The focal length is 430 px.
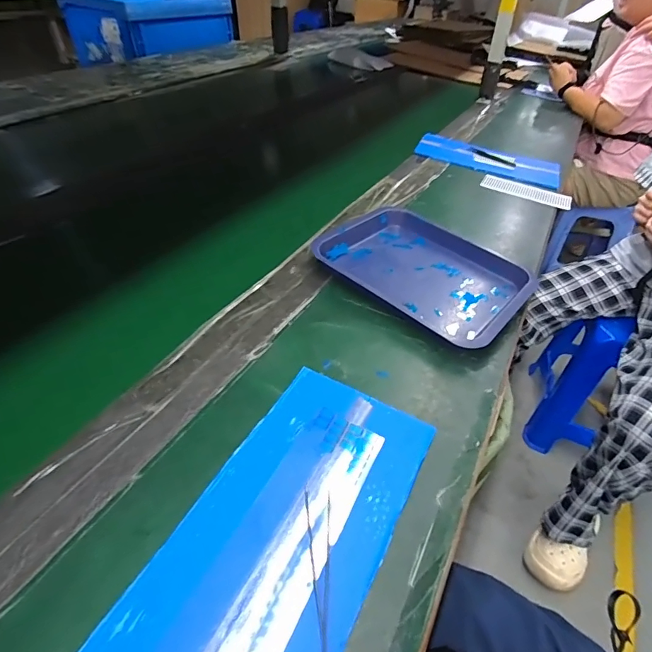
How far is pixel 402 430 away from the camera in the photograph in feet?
1.386

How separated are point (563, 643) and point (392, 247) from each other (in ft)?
1.671

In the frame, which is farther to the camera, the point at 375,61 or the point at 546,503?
the point at 375,61

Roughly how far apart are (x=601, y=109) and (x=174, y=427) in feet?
5.116

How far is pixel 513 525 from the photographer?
1092mm

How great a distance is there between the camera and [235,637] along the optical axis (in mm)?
316

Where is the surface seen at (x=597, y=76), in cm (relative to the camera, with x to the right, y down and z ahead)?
(93.0, -85.8, 131.1)

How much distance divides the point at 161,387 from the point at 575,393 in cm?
111.9

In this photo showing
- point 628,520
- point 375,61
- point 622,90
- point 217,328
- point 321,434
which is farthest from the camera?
point 375,61

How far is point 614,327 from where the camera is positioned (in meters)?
0.985

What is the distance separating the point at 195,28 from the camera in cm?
222.0

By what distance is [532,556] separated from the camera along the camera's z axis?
99.5cm

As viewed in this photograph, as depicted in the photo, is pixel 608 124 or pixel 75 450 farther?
pixel 608 124

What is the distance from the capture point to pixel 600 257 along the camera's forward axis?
1037 mm

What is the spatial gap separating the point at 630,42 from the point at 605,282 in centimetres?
83.6

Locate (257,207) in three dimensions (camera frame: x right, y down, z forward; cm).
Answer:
(-30.9, -55.5, 199.3)

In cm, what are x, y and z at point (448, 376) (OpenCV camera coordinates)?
(14.4, 5.8, 48.7)

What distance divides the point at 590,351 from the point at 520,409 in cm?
32.3

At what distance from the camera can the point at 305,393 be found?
1.489 ft

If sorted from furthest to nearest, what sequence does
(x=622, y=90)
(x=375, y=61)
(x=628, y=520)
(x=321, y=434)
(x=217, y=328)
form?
(x=375, y=61), (x=622, y=90), (x=628, y=520), (x=217, y=328), (x=321, y=434)

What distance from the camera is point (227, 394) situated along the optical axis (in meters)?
0.462

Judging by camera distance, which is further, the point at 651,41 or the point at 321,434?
the point at 651,41

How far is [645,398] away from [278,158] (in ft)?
5.794
